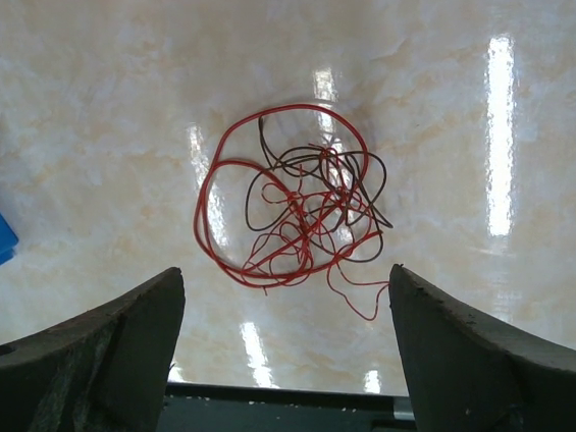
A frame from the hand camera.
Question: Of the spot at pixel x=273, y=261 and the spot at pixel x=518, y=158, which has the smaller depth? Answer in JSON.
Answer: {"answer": "spot at pixel x=518, y=158"}

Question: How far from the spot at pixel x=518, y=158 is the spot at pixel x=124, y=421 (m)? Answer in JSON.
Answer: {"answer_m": 0.275}

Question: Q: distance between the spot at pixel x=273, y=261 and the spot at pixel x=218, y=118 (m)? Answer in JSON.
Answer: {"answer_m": 0.129}

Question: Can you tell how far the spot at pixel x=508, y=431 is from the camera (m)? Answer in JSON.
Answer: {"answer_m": 0.067}

